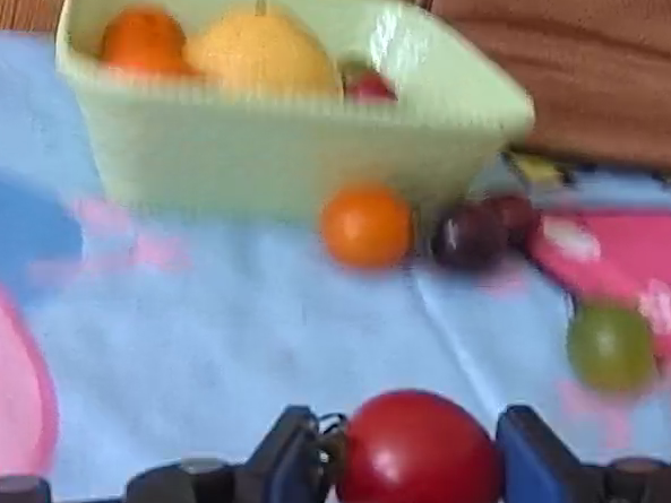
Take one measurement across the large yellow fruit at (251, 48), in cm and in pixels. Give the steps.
True span ≈ 4.9 cm
Edge pixels: (186, 48), (323, 48)
Span in pixels = 323 - 186 = 137 px
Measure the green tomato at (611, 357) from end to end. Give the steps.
True span ≈ 2.7 cm
Edge pixels: (611, 302), (611, 392)
Span in pixels = 392 - 302 = 90 px
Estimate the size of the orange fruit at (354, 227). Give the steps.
True span ≈ 3.1 cm
Edge pixels: (319, 227), (413, 227)
Span in pixels = 413 - 319 = 94 px
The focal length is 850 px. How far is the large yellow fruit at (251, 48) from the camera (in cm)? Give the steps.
Depth = focal length × true span / span in pixels = 850 × 4.9 / 137 = 30.4 cm
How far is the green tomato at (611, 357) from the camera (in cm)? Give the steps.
Depth = focal length × true span / span in pixels = 850 × 2.7 / 90 = 25.5 cm
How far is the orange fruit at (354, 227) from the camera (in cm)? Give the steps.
Depth = focal length × true span / span in pixels = 850 × 3.1 / 94 = 28.0 cm
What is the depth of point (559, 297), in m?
0.296
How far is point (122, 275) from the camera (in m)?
0.241
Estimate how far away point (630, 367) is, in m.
0.245
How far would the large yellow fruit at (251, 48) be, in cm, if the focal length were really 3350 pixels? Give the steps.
Depth = focal length × true span / span in pixels = 3350 × 4.9 / 137 = 119.8 cm
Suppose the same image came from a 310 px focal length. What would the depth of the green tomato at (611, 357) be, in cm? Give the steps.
Depth = focal length × true span / span in pixels = 310 × 2.7 / 90 = 9.3 cm
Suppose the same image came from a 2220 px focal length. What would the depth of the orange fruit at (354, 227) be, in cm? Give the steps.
Depth = focal length × true span / span in pixels = 2220 × 3.1 / 94 = 73.2 cm
